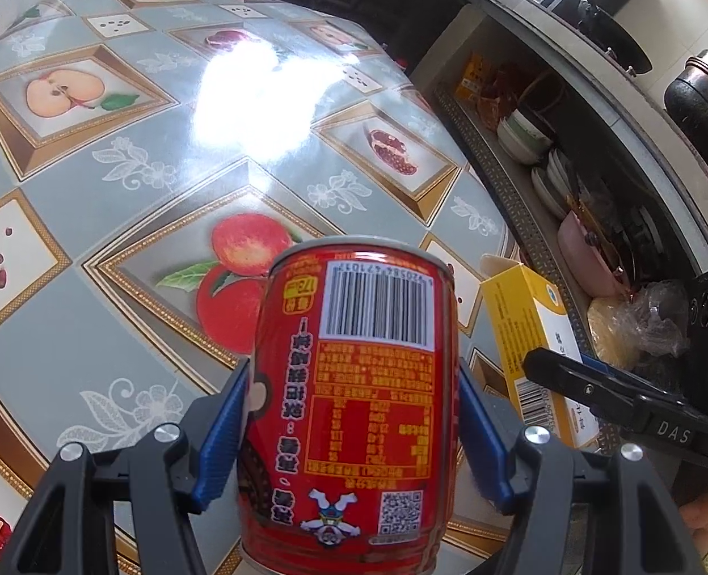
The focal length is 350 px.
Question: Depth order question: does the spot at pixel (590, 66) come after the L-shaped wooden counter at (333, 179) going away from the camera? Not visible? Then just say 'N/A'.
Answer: N/A

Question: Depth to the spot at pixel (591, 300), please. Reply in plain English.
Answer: By my estimate, the spot at pixel (591, 300) is 687 mm from the camera.

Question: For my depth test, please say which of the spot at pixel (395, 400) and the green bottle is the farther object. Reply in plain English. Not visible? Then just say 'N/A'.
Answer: N/A

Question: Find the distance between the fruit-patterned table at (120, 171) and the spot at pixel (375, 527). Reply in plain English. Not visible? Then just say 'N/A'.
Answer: The distance separating the fruit-patterned table at (120, 171) and the spot at pixel (375, 527) is roughly 207 mm.

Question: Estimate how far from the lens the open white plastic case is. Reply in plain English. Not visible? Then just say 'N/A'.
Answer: N/A

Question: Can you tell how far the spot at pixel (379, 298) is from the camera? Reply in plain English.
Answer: Measured from the camera, the spot at pixel (379, 298) is 92 mm away.

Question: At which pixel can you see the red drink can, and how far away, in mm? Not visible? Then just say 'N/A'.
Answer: (353, 409), 80 mm

